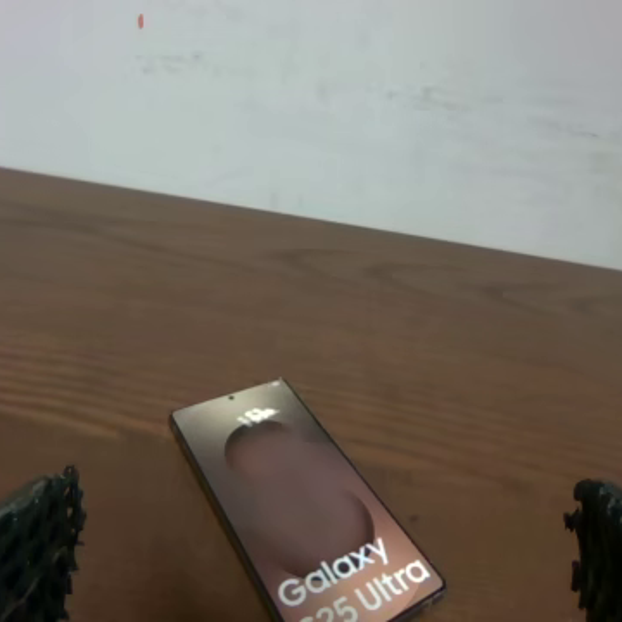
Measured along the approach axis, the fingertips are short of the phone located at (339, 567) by 109 mm.
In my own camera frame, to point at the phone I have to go down.
